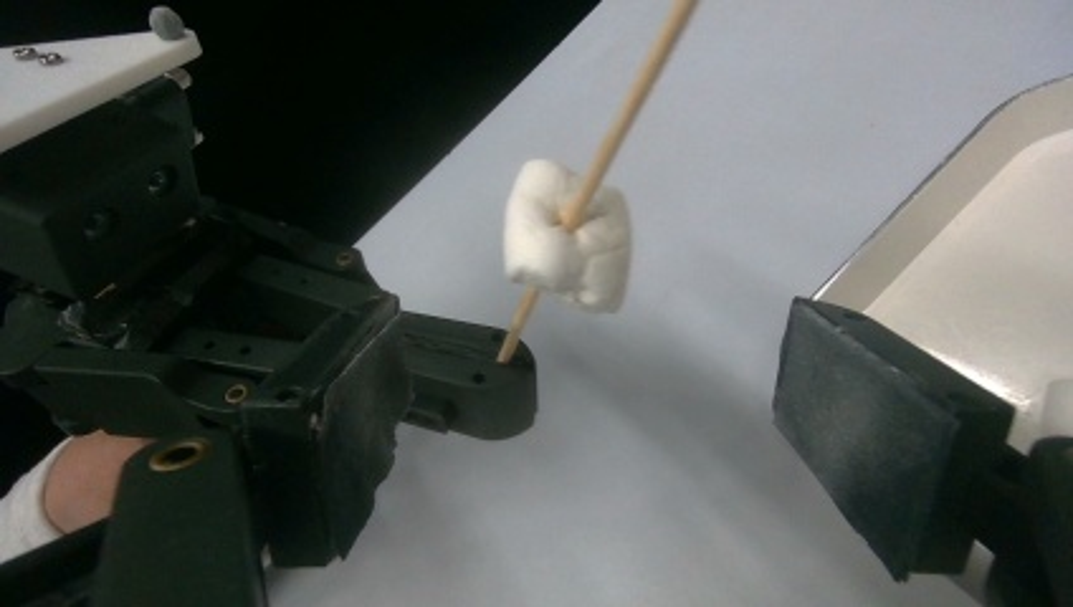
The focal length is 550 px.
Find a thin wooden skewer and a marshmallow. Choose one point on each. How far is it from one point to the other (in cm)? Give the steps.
Thin wooden skewer: at (570, 218), depth ≈ 9.8 cm
Marshmallow: at (570, 264), depth ≈ 9.7 cm
Gap across the image ≈ 0.8 cm
Depth gap = 9.8 − 9.7 = 0.1 cm
Straight-line distance = √(gap across the image² + depth gap²) = √(0.8² + 0.1²) = 0.8 cm
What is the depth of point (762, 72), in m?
0.291
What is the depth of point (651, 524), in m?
0.191
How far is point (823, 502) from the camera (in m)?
0.166
